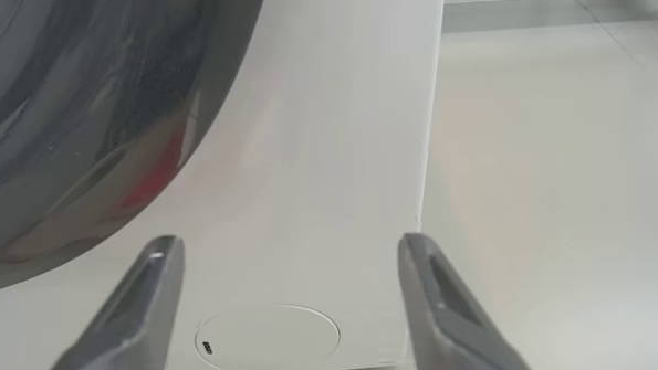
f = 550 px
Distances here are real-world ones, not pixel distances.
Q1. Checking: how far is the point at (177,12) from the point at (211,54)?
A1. Roughly 0.022 metres.

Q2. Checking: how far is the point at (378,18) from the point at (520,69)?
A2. Roughly 0.726 metres.

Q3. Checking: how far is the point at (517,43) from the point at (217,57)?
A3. Roughly 0.866 metres.

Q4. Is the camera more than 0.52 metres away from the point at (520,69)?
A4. Yes.

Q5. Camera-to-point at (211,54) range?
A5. Roughly 0.243 metres.

